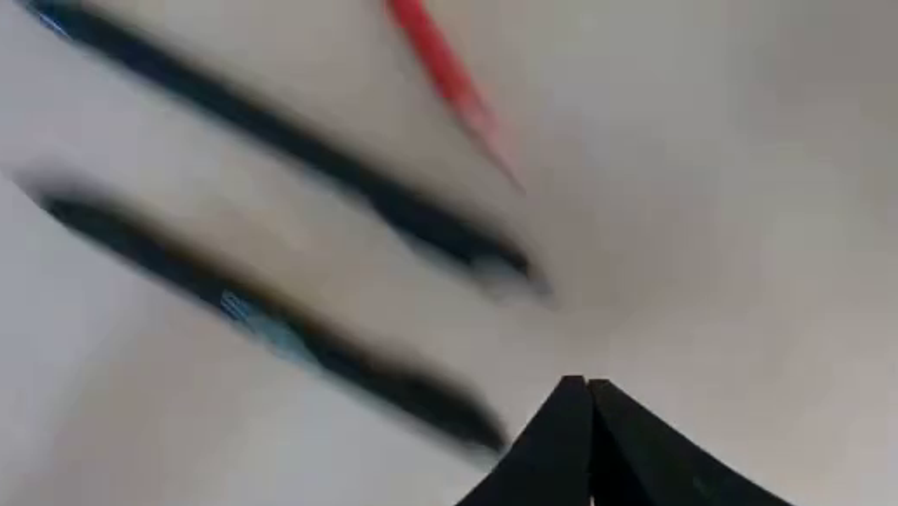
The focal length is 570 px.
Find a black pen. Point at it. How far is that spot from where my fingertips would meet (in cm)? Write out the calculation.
Where the fingertips would meet: pixel (579, 408), depth ≈ 10.9 cm
Black pen: pixel (87, 211), depth ≈ 14.2 cm
Forward = object depth − fingertip depth = 14.2 − 10.9 = 3.3 cm
Right of the fingertips ≈ -12.2 cm
Down from the fingertips ≈ -4.4 cm
Straight-line distance = √(forward² + right² + down²) = √(3.3² + (-12.2)² + (-4.4)²) = 13.4 cm
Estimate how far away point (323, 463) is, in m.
0.158
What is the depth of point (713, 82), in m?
0.134
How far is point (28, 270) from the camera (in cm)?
14.6
